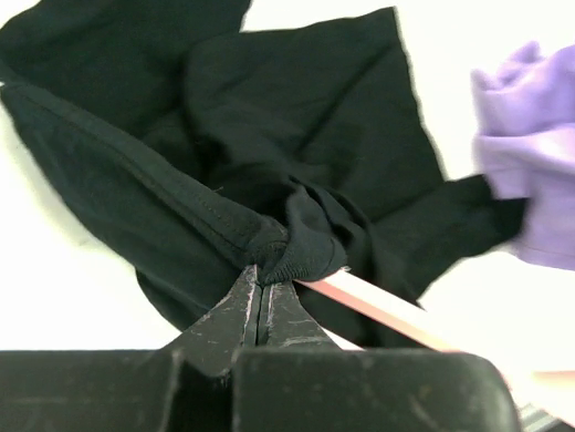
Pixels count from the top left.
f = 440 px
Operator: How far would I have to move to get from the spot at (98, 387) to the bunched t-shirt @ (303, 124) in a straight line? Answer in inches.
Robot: approx. 13.5 in
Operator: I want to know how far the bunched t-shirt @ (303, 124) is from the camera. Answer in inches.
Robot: approx. 14.3 in
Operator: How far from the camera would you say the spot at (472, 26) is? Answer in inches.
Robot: approx. 19.2 in
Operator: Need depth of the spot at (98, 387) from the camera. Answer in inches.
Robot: approx. 1.3 in
